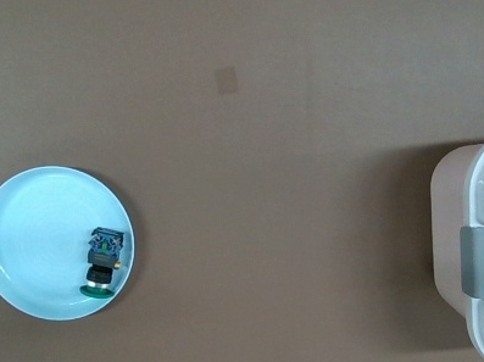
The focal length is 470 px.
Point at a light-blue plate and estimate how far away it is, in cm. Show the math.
Position in the image: (40, 218)
Opposite edges: (55, 166), (55, 319)
Size in pixels = 319 - 166 = 153 px
True size ≈ 18.4 cm
Depth = focal length × true size / size in pixels = 470 × 18.4 / 153 = 56.5 cm
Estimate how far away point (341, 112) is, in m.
0.549
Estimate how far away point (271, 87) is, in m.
0.545
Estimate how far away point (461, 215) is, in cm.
44.1
